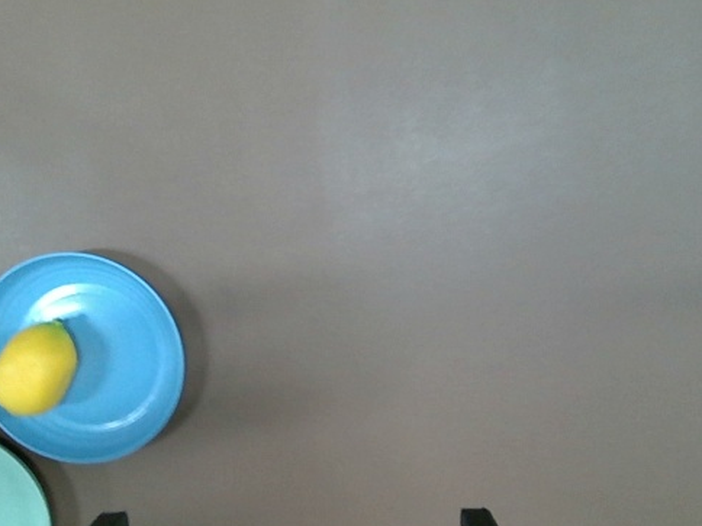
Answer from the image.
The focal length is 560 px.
Which side of the gripper, from the camera's view, would a correct description put the lemon on, right or left?
=> left
Between the lemon and the image centre, which has the larger pixel x-coordinate, the object or the centre?
=> the centre
